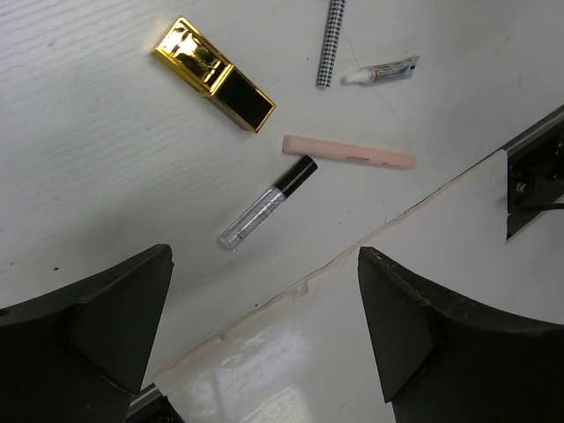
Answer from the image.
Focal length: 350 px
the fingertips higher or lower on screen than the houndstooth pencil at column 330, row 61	lower
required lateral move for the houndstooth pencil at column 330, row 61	right
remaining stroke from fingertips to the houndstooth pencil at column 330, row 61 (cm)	15.8
